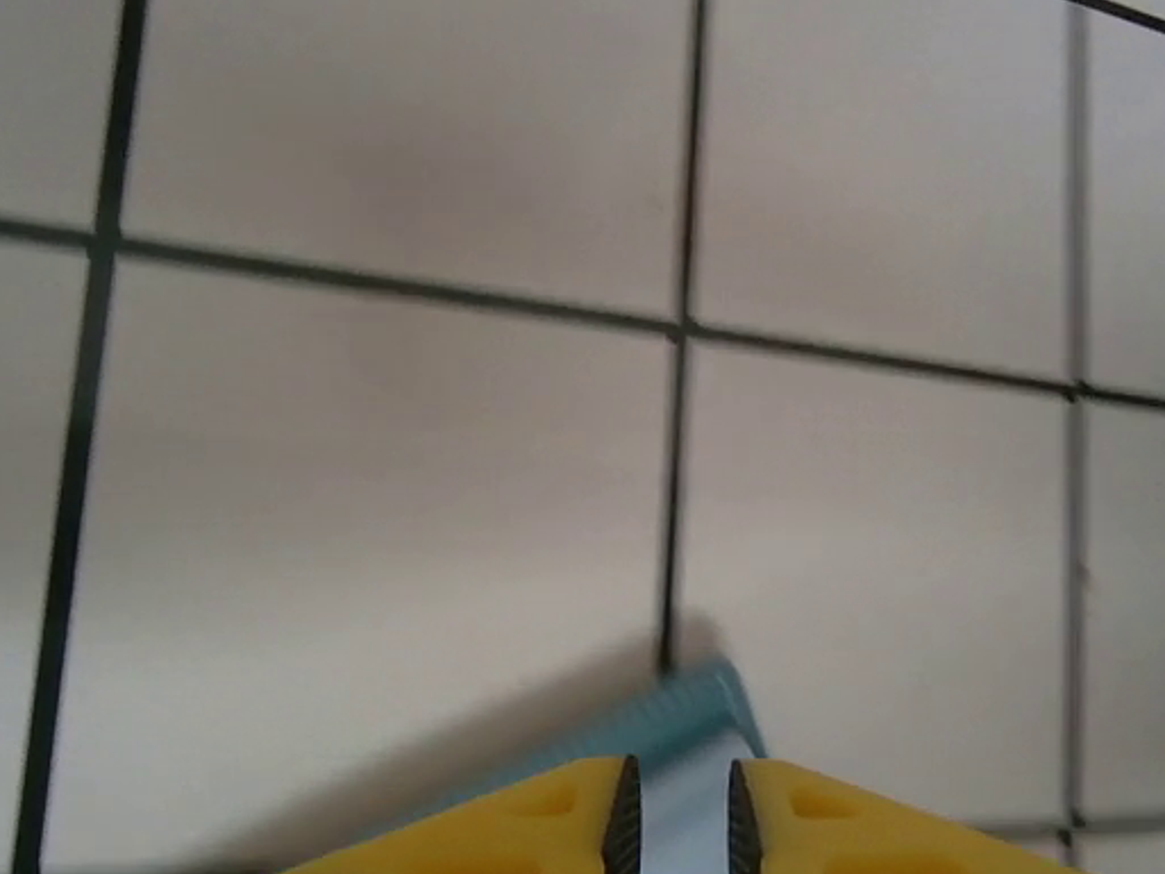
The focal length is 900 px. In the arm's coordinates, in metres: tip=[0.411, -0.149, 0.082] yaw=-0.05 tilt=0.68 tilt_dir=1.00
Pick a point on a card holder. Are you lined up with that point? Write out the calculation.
Card holder: pixel (682, 723)
Where the gripper would land, going straight down: (530, 707)
Offset right in the picture: about 0.027 m
Offset up in the picture: about -0.004 m
Picture right, in the arm's axes = (cos(yaw), sin(yaw)) = (cos(-0.05), sin(-0.05)) = (0.999, -0.050)
Picture up, in the arm's axes = (-sin(yaw), cos(yaw)) = (0.050, 0.999)
Move = offset right * picture right + offset up * picture up = 0.027 * (0.999, -0.050) + (-0.004) * (0.050, 0.999) = (0.027, -0.005) m
Goal = tip + move = (0.411, -0.149) + (0.027, -0.005) = (0.438, -0.154) m
Distance to move = sqrt(0.027^2 + (-0.005)^2) = 0.027 m
Lined up (within 0.02 m)? 0.027 >= 0.02, so no
